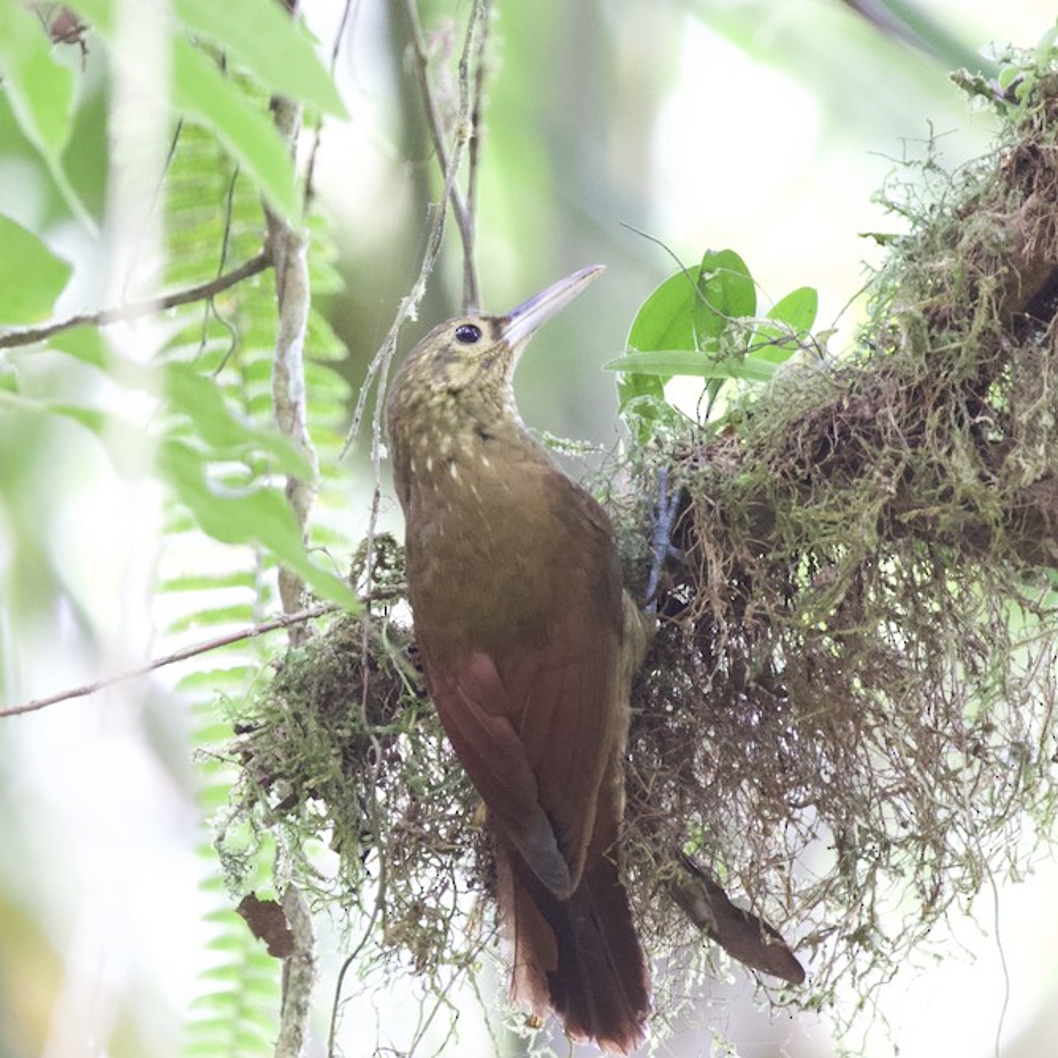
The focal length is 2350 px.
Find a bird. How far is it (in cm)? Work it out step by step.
Position in the image: (523, 658)
Endpoints: (461, 315), (608, 1050)
Span in the image = √((608 - 461)² + (1050 - 315)²) = 750 px
Real span ≈ 19.5 cm
Distance from the camera = focal length × real span / span in the image = 2350 × 19.5 / 750 = 61.1 cm
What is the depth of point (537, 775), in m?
0.589
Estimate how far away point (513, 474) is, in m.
0.629
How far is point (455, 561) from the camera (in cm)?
61.2
